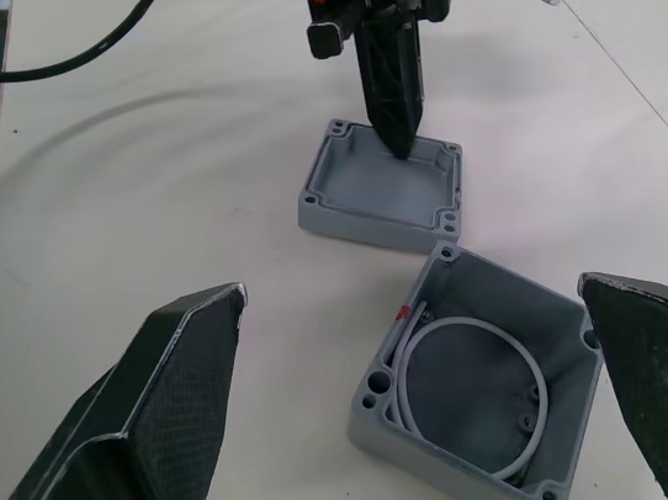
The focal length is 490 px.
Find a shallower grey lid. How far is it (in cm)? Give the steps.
Position in the image: (362, 195)
Opposite edges: (310, 173), (459, 202)
Size in pixels = √((459 - 310)² + (202 - 173)²) = 152 px
Physical size ≈ 7.3 cm
Depth = focal length × physical size / size in pixels = 490 × 7.3 / 152 = 23.5 cm
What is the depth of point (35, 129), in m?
0.24
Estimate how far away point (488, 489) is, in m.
0.14
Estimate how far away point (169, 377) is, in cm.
6.7
